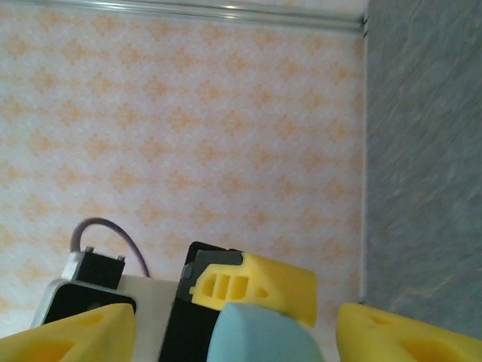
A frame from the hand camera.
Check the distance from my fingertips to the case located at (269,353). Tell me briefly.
Right now, the case located at (269,353) is 1.4 cm from the gripper tips.
